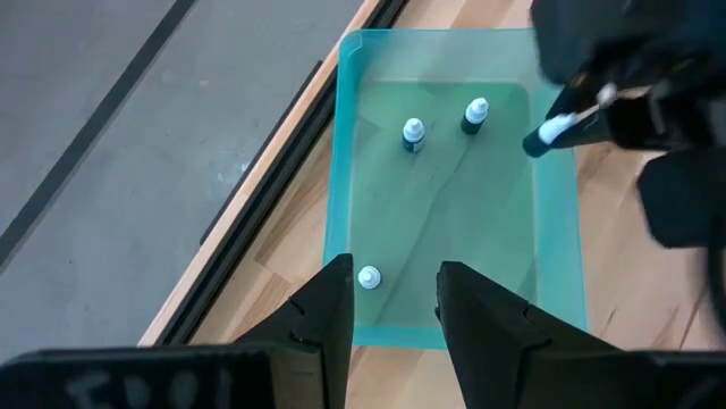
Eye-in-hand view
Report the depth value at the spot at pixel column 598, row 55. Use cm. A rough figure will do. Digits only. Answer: 13
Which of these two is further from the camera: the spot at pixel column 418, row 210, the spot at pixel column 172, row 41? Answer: spot at pixel column 172, row 41
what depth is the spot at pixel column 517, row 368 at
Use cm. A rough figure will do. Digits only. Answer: 6
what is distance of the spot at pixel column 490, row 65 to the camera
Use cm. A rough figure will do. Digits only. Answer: 35
